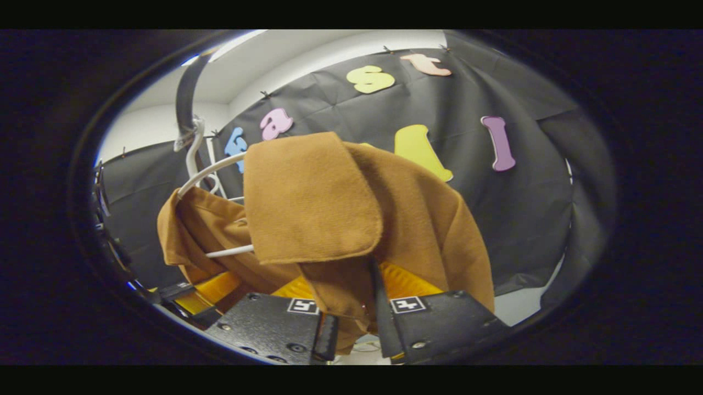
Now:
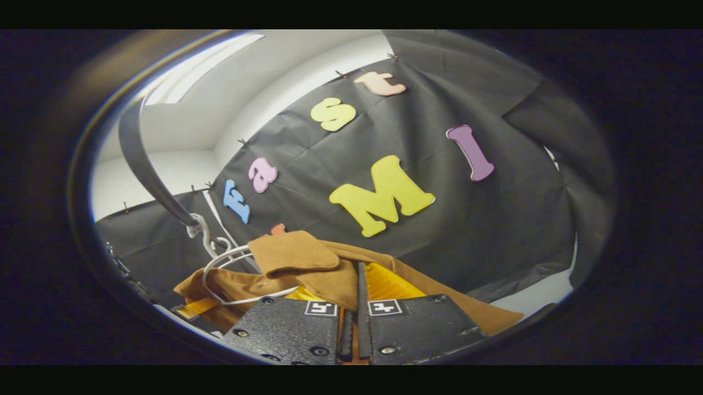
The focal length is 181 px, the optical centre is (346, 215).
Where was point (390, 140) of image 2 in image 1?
[423, 112]
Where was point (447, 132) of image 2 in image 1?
[482, 118]
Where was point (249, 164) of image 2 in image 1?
[264, 114]
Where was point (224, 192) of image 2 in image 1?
[228, 140]
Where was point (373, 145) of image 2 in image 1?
[403, 112]
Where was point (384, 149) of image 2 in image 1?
[414, 119]
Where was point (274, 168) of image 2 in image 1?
[291, 119]
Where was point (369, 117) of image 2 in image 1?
[407, 89]
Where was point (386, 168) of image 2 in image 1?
[412, 135]
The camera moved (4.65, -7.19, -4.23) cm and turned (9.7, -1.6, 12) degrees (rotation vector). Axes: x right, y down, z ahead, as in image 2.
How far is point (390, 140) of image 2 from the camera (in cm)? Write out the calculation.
Match in image 1: (423, 112)
Lens distortion: too large to triangulate
Estimated depth: about 70.2 cm
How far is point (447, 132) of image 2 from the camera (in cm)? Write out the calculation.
Match in image 1: (482, 118)
Lens distortion: too large to triangulate
Estimated depth: about 58.7 cm
